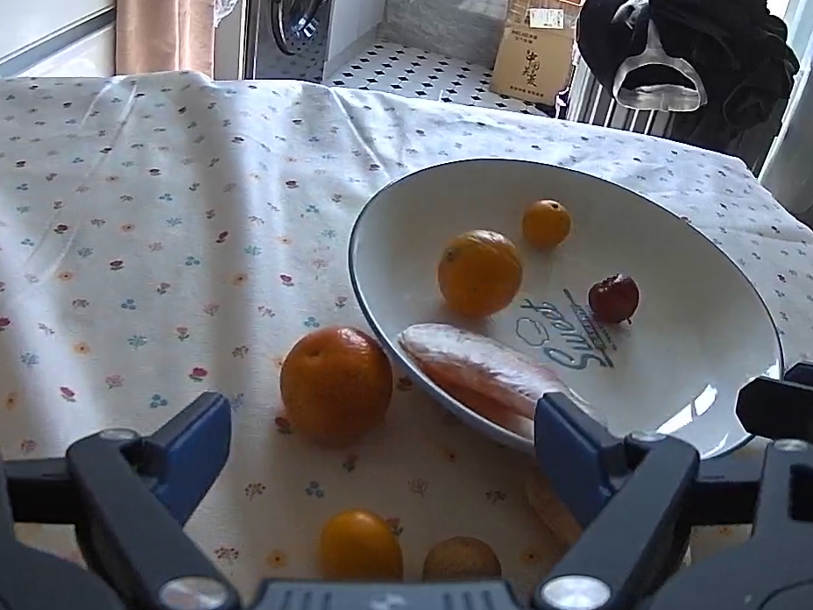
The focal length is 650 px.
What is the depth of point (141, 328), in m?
0.268
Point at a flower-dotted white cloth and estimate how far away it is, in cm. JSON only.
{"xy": [34, 263], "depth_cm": 28.3}
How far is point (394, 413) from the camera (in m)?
0.253
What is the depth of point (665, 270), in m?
0.330
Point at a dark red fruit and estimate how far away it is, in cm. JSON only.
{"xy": [613, 299], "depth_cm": 30.5}
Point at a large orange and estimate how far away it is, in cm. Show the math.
Location: (336, 374)
Edges: (336, 327), (336, 444)
Size in the image = 444 - 327 = 117 px
Actual size ≈ 4.3 cm
Depth = focal length × actual size / size in the image = 650 × 4.3 / 117 = 23.9 cm
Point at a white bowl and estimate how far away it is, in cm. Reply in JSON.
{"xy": [672, 370], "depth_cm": 28.9}
